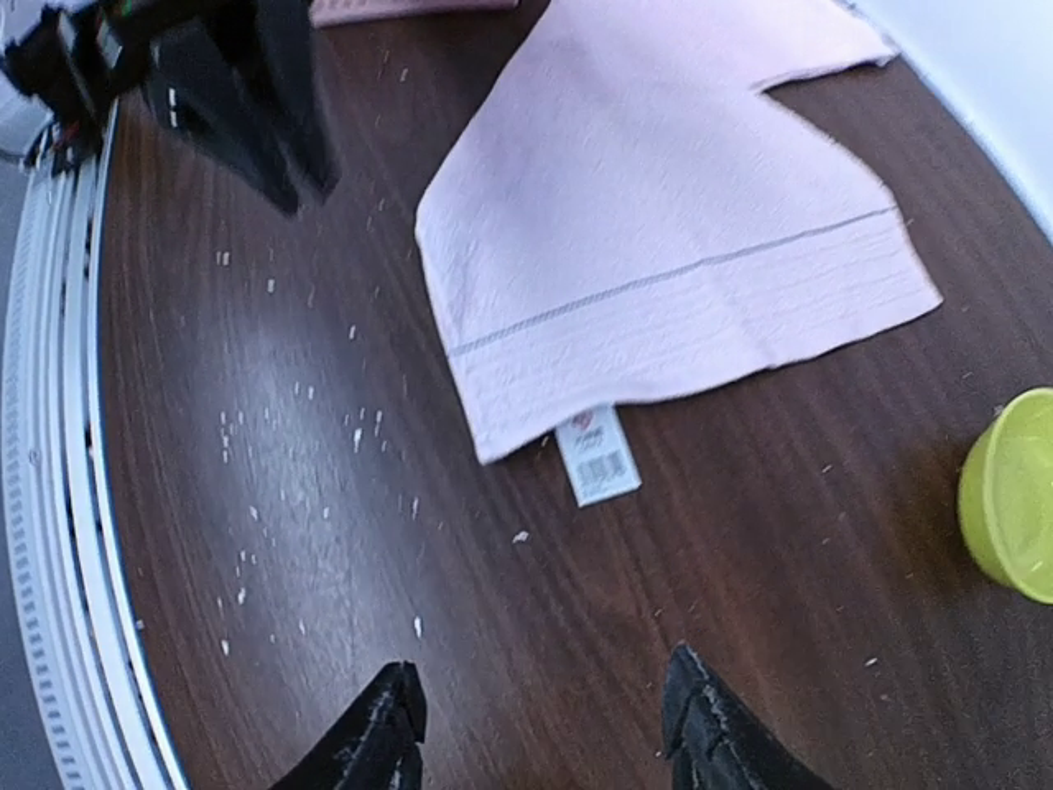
Prompt: Which side of the frame should the arm head for if it wants to touch the lime green bowl at pixel <1007, 476>: left or right?
Response: right

Prompt: To push the lime green bowl at pixel <1007, 476> out of the shot without it ever being centred, should the camera turn right or left?
Response: left

